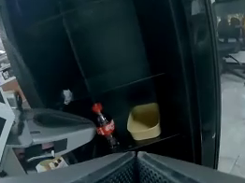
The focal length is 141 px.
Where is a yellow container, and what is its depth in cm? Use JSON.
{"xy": [144, 122], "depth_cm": 51.2}
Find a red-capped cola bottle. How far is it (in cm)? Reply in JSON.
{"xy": [105, 124], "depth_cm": 41.0}
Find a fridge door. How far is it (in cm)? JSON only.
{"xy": [189, 20], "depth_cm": 22.2}
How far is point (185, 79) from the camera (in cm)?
27.7
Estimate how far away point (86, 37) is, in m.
0.481
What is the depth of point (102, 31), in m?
0.485
